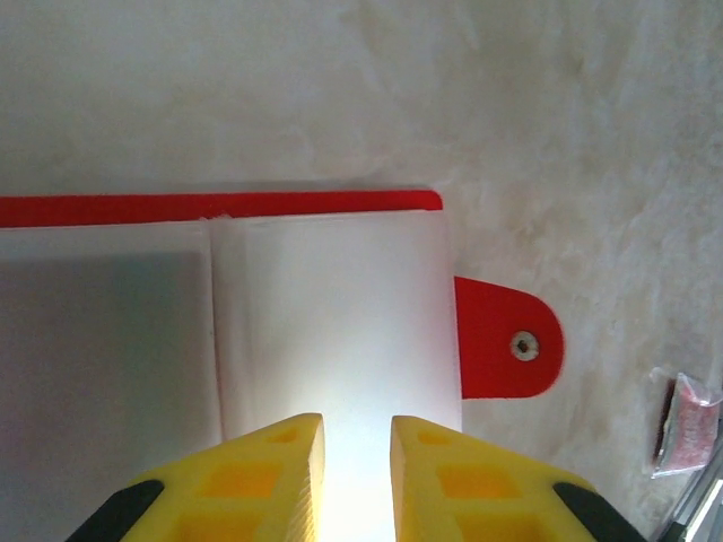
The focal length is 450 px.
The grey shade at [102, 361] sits 0.086 meters from the camera.
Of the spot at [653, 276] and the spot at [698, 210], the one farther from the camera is the spot at [698, 210].
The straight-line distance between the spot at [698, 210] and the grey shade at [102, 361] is 0.445 meters.
